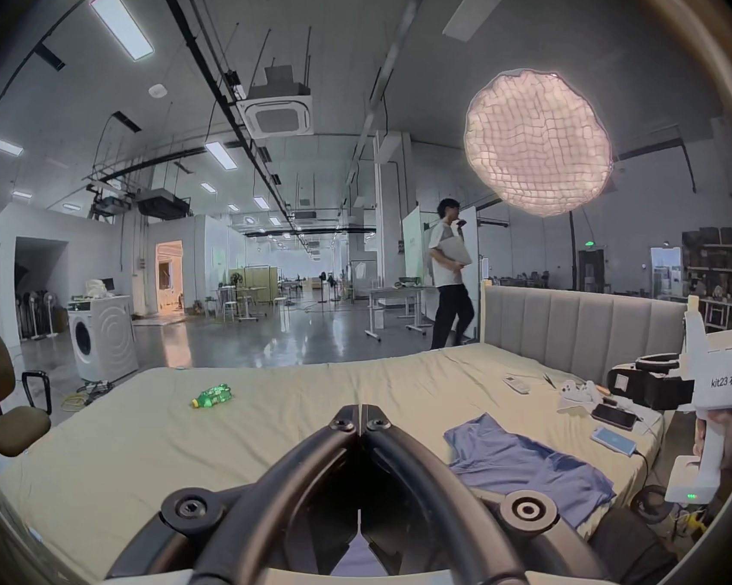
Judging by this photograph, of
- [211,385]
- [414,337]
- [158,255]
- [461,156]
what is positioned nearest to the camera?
[211,385]

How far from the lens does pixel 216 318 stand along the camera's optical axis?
5.526m

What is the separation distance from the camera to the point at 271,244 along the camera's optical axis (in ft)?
23.615

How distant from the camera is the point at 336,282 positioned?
24.194ft

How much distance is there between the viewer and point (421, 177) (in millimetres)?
7293

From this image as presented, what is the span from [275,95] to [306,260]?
17.589 ft

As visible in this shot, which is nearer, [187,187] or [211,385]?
[211,385]

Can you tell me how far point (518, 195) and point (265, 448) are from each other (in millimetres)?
1714

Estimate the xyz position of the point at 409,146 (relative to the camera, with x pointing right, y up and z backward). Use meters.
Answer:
(1.304, 4.368, -6.450)

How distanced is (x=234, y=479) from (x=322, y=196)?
28.522 ft

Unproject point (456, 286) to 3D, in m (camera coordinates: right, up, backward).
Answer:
(0.969, 0.066, -2.515)

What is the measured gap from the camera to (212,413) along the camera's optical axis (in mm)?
656

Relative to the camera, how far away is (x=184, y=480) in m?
0.338

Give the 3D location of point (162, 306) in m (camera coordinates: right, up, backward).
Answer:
(-6.133, -0.384, -5.736)

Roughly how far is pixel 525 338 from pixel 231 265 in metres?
7.748

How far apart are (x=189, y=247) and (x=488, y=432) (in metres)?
7.972

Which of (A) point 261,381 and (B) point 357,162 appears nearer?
(A) point 261,381

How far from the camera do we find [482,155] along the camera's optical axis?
1.218 metres

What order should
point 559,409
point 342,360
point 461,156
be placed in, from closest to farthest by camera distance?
point 559,409 < point 342,360 < point 461,156

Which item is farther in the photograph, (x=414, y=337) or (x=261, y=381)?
(x=414, y=337)

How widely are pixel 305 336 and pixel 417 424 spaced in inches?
139.15

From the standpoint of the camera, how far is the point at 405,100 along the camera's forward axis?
185.53 inches

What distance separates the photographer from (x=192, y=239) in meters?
6.019
